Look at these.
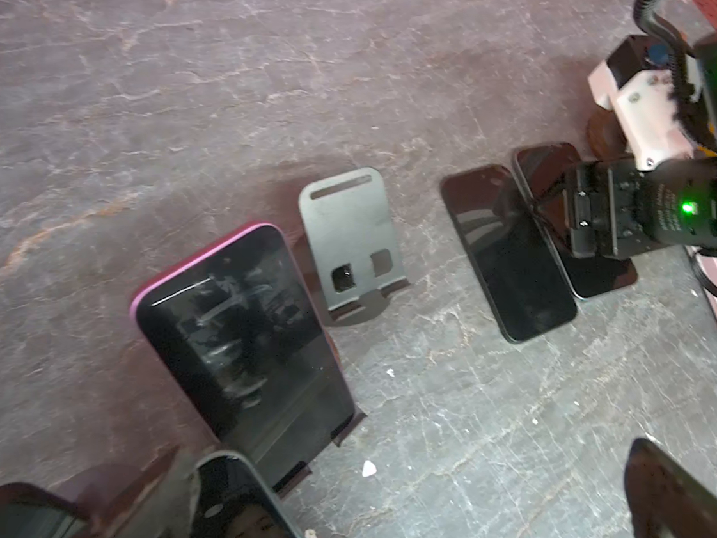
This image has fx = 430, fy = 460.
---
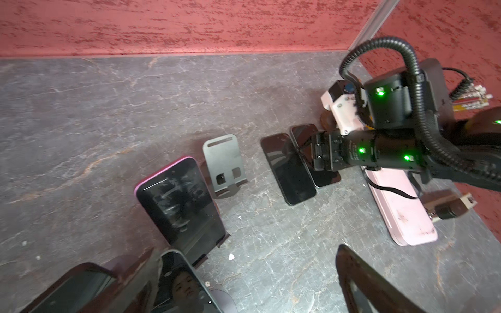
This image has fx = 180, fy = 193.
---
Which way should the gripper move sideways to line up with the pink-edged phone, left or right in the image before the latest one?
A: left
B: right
A
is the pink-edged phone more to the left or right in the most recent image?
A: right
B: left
B
